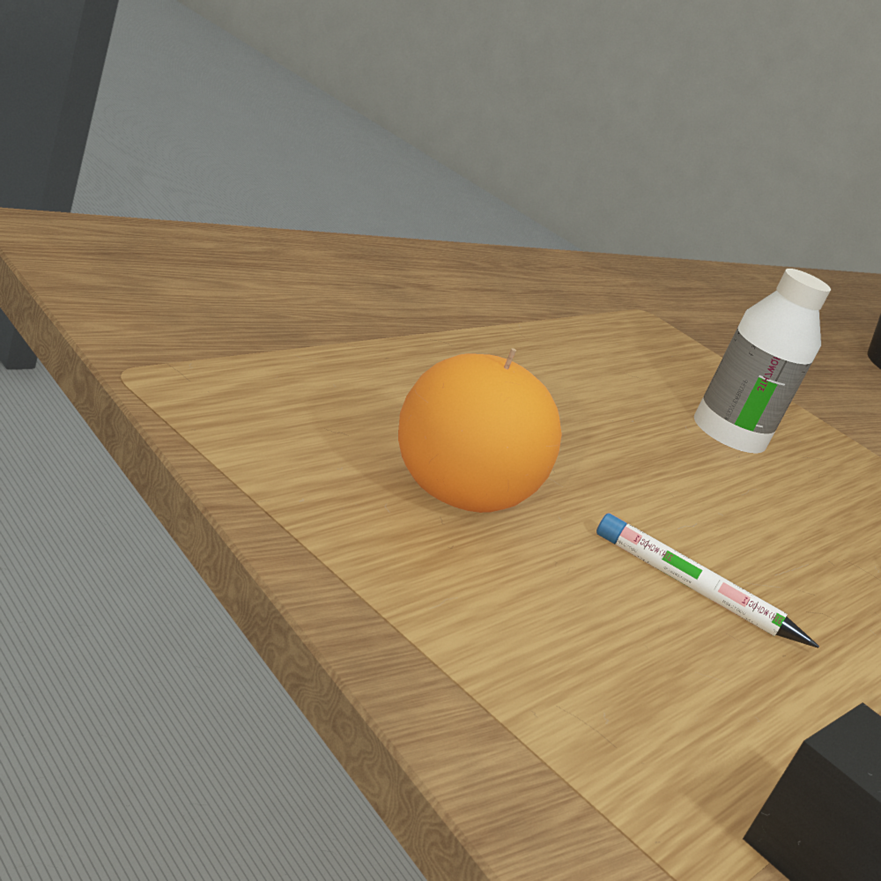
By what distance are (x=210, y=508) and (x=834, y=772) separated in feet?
0.91

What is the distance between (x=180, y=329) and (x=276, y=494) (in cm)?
15.7

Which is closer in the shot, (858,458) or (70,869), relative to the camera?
(858,458)

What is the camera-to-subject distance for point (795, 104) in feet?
10.22

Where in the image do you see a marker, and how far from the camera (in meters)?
[701, 580], 0.639 meters

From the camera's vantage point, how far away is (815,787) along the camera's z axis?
468mm

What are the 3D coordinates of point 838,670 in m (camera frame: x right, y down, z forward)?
(0.194, 0.112, 0.628)

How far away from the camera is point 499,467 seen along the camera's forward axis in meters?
0.59

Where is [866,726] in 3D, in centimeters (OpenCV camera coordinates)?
(16.3, 10.9, 49.2)

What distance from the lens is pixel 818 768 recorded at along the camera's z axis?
466 millimetres

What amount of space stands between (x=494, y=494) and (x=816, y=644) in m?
0.17

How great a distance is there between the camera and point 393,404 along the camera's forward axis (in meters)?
0.71

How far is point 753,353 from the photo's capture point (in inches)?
31.62

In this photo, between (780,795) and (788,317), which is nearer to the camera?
(780,795)

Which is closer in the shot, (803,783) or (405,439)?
(803,783)

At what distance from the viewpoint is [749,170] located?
3.22 metres

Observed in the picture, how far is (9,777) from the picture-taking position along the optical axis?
1.29m

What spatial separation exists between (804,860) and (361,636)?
188mm
